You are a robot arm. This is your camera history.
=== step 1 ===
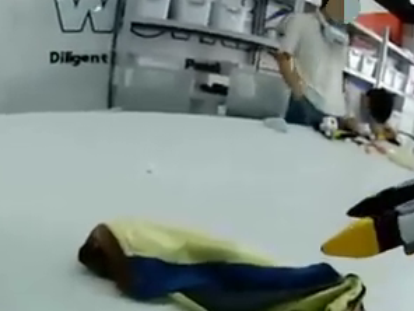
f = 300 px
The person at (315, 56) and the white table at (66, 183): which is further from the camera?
The person

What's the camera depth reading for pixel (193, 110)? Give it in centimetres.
233 cm

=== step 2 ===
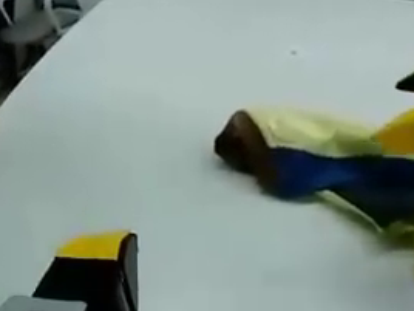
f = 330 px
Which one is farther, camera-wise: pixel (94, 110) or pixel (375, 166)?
Pixel (94, 110)

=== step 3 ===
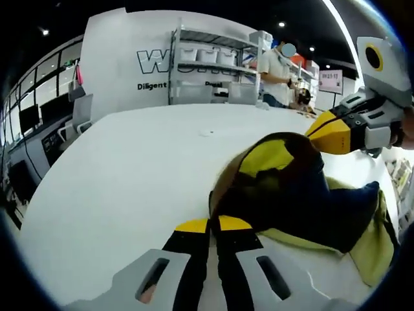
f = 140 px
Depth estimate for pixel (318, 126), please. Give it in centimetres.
10 cm

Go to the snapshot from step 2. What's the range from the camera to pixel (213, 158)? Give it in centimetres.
34 cm

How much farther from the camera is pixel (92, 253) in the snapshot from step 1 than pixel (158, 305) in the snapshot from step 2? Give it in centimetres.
6 cm

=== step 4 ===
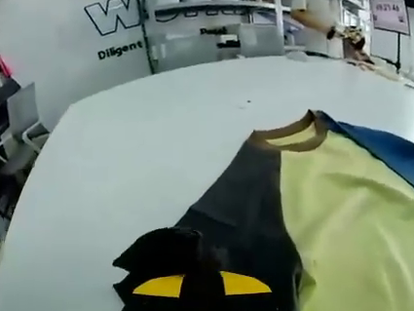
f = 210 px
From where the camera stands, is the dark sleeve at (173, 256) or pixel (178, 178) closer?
The dark sleeve at (173, 256)

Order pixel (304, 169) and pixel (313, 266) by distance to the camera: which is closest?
Pixel (313, 266)

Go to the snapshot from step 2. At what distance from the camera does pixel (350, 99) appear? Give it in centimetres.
41 cm

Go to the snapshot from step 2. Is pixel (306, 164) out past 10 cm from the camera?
Yes

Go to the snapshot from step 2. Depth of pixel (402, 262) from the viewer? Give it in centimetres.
22 cm

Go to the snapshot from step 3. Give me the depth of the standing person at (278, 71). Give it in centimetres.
113 cm

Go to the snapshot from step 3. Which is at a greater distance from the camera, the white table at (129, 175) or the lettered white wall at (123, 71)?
The lettered white wall

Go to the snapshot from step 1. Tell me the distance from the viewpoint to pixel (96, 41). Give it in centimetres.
244 cm

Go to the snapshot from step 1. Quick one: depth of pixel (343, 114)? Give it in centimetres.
156 cm

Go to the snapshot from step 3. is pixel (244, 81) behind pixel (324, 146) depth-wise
Yes

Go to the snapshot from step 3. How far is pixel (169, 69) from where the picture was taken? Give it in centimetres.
205 cm

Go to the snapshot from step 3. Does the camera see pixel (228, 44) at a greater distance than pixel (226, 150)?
Yes

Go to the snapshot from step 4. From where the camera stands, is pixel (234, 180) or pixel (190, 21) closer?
Pixel (234, 180)

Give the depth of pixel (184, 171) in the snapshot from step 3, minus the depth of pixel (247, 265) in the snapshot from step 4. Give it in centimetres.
8 cm

